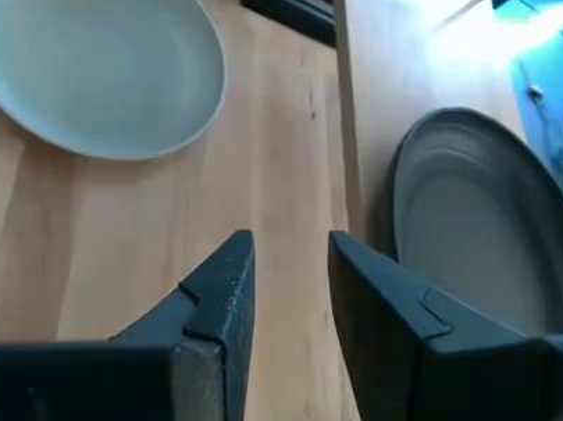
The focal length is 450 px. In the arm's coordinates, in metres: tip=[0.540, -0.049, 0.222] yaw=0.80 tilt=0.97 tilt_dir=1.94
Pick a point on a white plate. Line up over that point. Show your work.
White plate: at (91, 46)
Spot straight below the gripper: (84, 344)
Gap right in the image ≈ -0.036 m
Gap up in the image ≈ 0.220 m
Image right, in the arm's axes = (cos(yaw), sin(yaw)) = (cos(0.80), sin(0.80)) = (0.697, 0.717)
Image up, in the arm's axes = (-sin(yaw), cos(yaw)) = (-0.717, 0.697)
Move = gap right × image right + gap up × image up = -0.036 × (0.697, 0.717) + 0.220 × (-0.717, 0.697) = (-0.183, 0.128) m
New position = tip + move = (0.540, -0.049) + (-0.183, 0.128) = (0.357, 0.079) m
Length of the move = √((-0.183)² + 0.128²) = 0.223 m
Lined up before the move (within 0.02 m)? 0.223 ≥ 0.02, so no
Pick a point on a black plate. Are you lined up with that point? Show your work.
Black plate: at (490, 238)
Spot straight below the gripper: (84, 344)
Gap right in the image ≈ 0.205 m
Gap up in the image ≈ 0.063 m
Image right, in the arm's axes = (cos(yaw), sin(yaw)) = (cos(0.80), sin(0.80)) = (0.697, 0.717)
Image up, in the arm's axes = (-sin(yaw), cos(yaw)) = (-0.717, 0.697)
Move = gap right × image right + gap up × image up = 0.205 × (0.697, 0.717) + 0.063 × (-0.717, 0.697) = (0.098, 0.191) m
New position = tip + move = (0.540, -0.049) + (0.098, 0.191) = (0.638, 0.142) m
Length of the move = √(0.098² + 0.191²) = 0.215 m
Lined up (within 0.02 m)? 0.215 ≥ 0.02, so no
